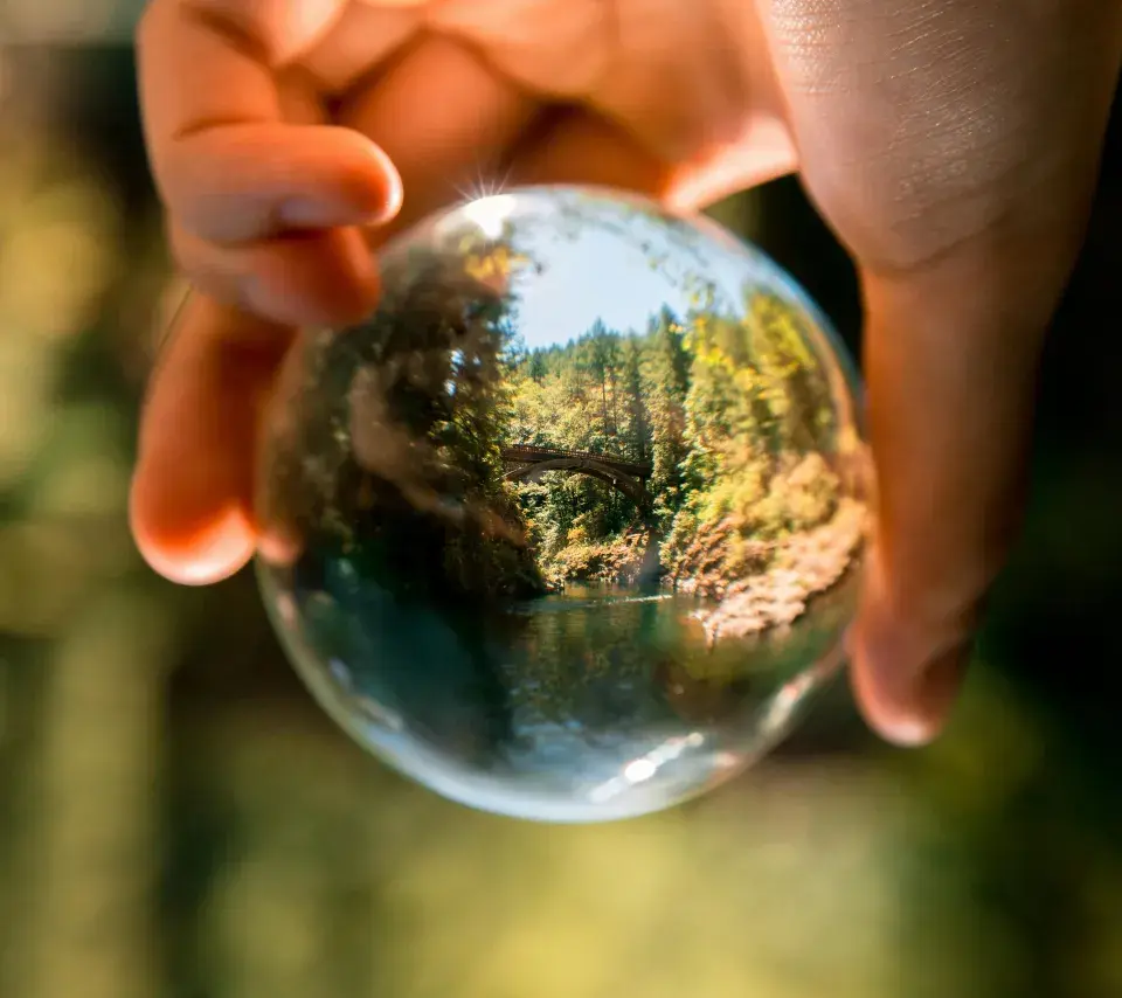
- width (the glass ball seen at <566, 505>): 0.079 m
